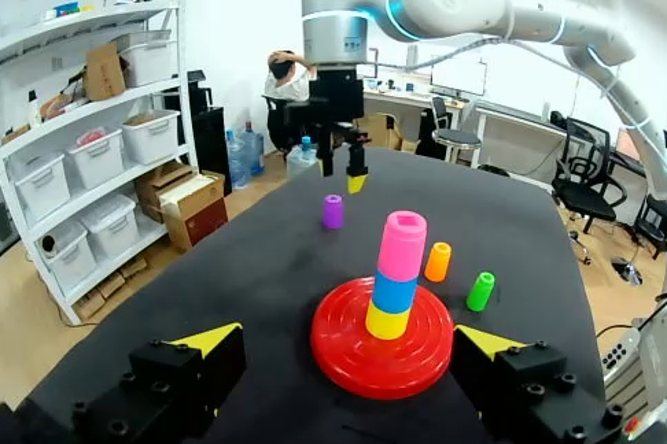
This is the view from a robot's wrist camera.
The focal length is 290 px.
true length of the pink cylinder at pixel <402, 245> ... 0.064 m
